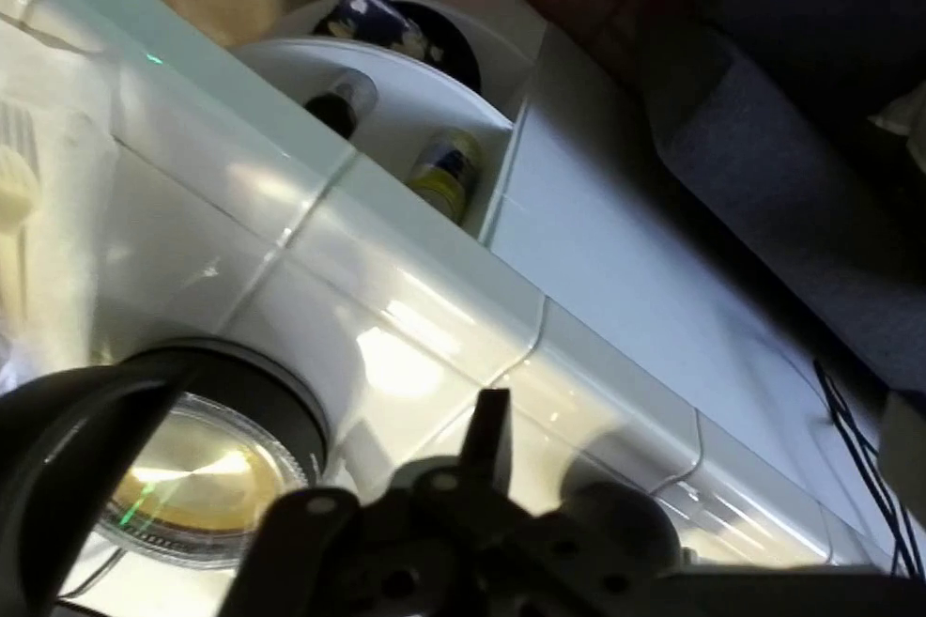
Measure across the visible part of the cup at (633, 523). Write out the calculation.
Physical span ≈ 8.8 cm
Opposite edges: (577, 485), (681, 555)
Apparent span = sqrt((681 - 577)^2 + (555 - 485)^2) = 125 px
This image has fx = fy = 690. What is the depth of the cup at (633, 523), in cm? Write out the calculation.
Depth = focal length * physical span / apparent span = 690 * 8.8 / 125 = 48.6 cm
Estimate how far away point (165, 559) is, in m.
0.461
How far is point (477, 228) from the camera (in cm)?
51.3
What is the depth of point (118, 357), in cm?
45.1
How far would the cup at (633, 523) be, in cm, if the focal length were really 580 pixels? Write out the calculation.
Depth = focal length * physical span / apparent span = 580 * 8.8 / 125 = 40.8 cm
